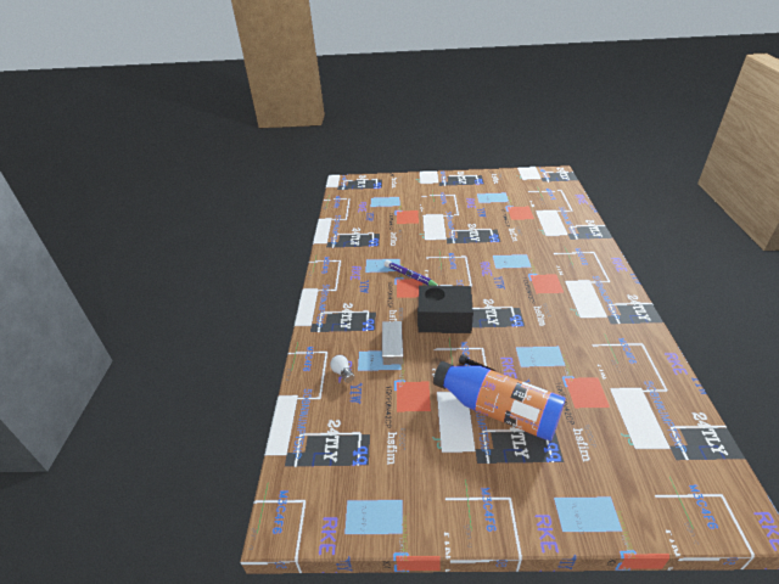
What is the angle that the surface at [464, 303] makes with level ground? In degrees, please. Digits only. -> 0
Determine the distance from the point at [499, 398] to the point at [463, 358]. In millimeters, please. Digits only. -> 97
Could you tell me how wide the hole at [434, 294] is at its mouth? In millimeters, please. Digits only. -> 28
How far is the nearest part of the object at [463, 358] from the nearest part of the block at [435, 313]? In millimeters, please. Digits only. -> 46
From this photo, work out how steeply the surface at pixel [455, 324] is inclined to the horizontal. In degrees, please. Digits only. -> 90
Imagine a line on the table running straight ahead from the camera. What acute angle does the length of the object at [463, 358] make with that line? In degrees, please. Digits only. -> 54
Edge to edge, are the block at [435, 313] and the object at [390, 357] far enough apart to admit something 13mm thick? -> yes
